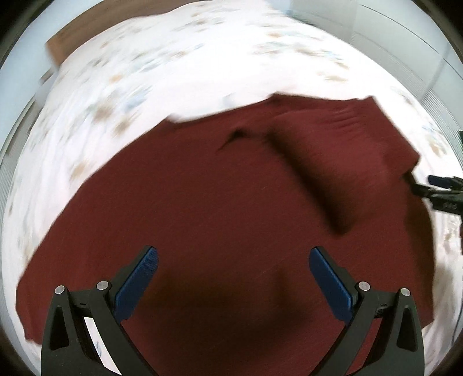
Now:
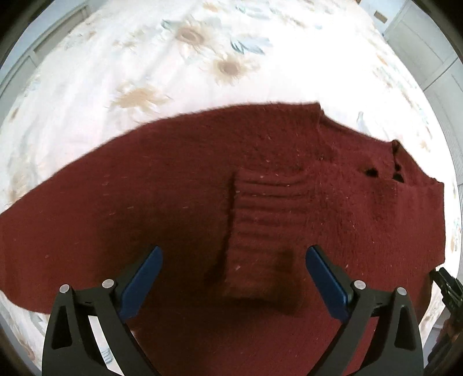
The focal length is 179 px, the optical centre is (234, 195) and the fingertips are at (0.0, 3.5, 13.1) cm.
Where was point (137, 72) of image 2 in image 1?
[76, 154]
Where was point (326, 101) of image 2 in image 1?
[189, 105]
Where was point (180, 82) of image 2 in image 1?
[98, 151]
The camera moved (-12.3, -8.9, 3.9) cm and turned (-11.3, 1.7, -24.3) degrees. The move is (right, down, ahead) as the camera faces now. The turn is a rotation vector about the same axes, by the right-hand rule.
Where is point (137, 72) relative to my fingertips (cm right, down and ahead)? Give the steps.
Same point in image 1: (76, 154)
Lens distortion: too large to triangulate
Depth ~ 16.8 cm
Right of the camera ~ -12.9 cm
Down from the camera ~ -16.4 cm
From the fingertips = (right, down, depth) - fingertips = (-12.9, -16.4, 16.8) - (0.0, 3.5, 13.1) = (-12.9, -19.9, 3.7) cm
Between the fingers? no
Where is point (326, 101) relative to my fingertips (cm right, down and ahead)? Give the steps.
Same point in image 1: (189, 105)
Lens distortion: too large to triangulate
Depth ~ 18.6 cm
Right of the camera ~ 12.1 cm
Down from the camera ~ -12.3 cm
From the fingertips = (right, down, depth) - fingertips = (12.1, -12.3, 18.6) - (0.0, 3.5, 13.1) = (12.1, -15.8, 5.5) cm
Between the fingers? no
